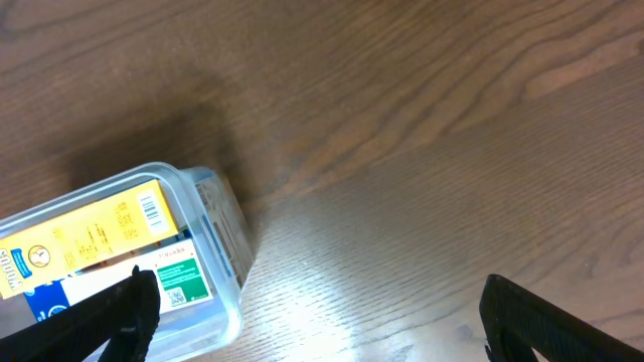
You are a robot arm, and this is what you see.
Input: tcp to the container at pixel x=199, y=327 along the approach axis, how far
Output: Roughly 4.4 in
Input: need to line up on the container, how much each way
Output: Left: 3.8 in, down: 5.6 in
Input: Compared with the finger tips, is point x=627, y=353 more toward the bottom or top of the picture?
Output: Bottom
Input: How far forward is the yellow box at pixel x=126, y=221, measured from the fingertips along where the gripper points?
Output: Roughly 4.5 in
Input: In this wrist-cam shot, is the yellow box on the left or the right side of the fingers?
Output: Left
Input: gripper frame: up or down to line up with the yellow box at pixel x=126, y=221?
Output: Down
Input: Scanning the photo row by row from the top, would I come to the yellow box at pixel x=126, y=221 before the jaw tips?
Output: Yes
